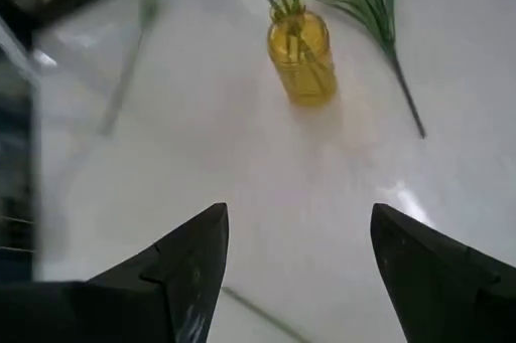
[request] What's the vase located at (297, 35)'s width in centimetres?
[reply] 6.1 cm.
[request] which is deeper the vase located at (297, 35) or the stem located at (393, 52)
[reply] The stem.
